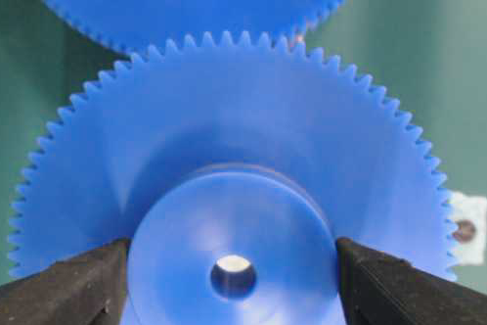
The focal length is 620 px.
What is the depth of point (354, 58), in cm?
27.7
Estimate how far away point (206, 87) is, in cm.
16.4
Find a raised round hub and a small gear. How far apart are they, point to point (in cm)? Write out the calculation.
Raised round hub: pixel (279, 324), depth ≈ 16.4 cm
Small gear: pixel (182, 137), depth ≈ 16.7 cm
Offset in the image plane ≈ 5.6 cm
Depth offset = 16.7 - 16.4 = 0.3 cm
Distance = √(offset in the image plane² + depth offset²) = √(5.6² + 0.3²) = 5.6 cm
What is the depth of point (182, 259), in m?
0.160
